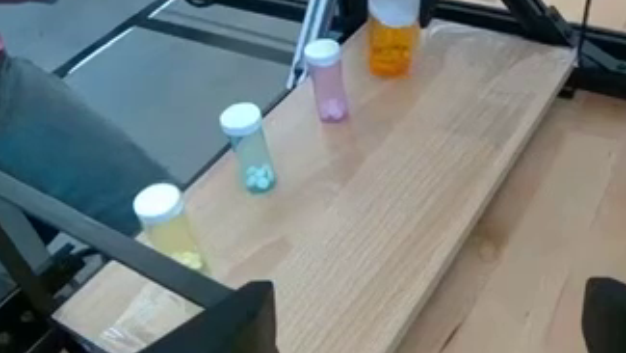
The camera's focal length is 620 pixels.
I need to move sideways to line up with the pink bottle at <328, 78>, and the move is 5.6 cm left.
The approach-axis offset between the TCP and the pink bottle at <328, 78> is 37.3 cm.
